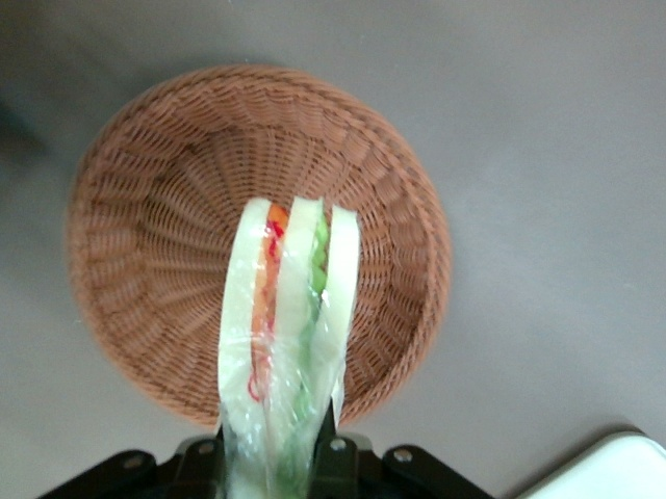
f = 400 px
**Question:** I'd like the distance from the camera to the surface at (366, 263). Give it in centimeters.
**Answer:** 33.3 cm

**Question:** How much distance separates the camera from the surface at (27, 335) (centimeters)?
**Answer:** 38.8 cm

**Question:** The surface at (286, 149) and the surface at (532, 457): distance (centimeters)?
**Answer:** 37.5 cm

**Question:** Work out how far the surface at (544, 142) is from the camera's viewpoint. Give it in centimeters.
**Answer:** 31.7 cm

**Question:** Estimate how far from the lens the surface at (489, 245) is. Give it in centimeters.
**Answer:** 34.1 cm

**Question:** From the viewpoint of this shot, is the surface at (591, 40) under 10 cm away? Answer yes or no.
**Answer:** no

